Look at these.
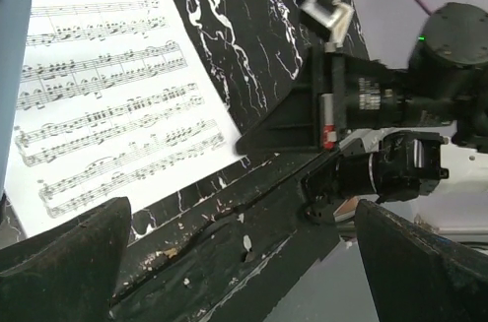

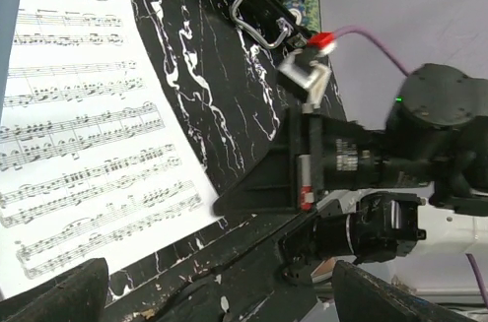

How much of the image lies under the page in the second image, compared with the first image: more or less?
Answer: less
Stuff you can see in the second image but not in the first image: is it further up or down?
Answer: up
